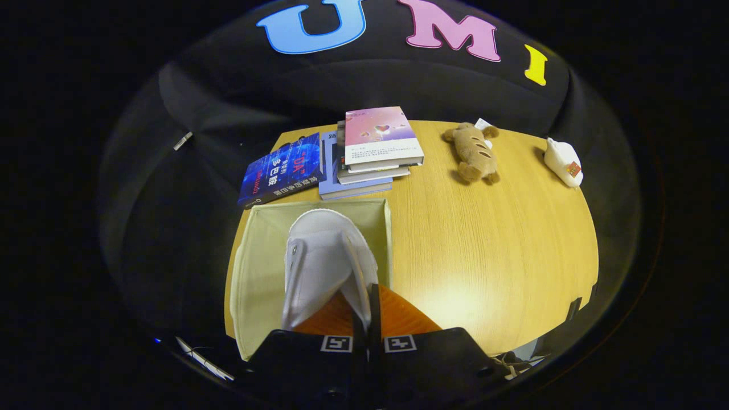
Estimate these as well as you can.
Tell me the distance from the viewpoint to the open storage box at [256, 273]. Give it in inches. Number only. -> 8.9
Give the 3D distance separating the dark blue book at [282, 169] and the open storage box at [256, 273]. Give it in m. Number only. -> 0.302
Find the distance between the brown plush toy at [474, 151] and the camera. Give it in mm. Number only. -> 383
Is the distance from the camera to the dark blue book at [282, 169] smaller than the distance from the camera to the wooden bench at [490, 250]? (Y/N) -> N
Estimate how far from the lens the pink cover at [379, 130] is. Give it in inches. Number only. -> 15.7
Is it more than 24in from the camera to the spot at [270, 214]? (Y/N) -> N
